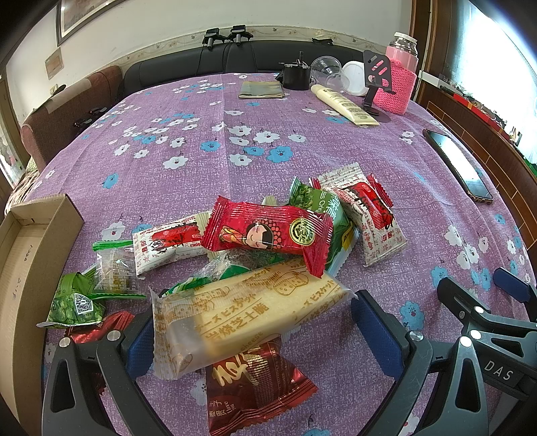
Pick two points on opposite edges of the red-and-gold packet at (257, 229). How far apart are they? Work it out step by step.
Physical size ≈ 6.5 cm
Endpoints: (210, 217), (328, 247)
Size in the image = √((328 - 210)² + (247 - 217)²) = 122 px
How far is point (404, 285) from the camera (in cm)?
11.7
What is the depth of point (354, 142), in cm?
22.0
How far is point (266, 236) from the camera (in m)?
0.099
